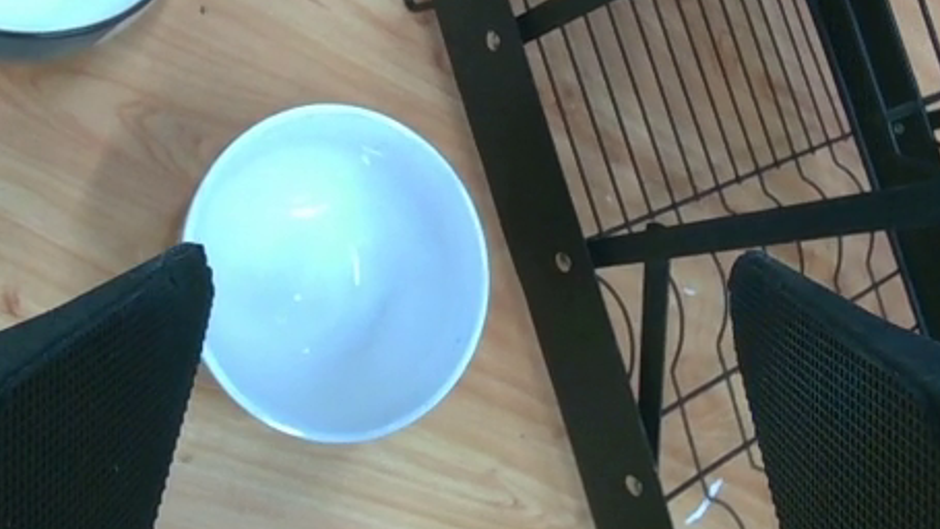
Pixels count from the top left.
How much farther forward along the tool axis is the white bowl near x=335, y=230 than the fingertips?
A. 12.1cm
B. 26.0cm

A.

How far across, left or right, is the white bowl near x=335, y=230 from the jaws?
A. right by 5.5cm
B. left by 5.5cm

B.

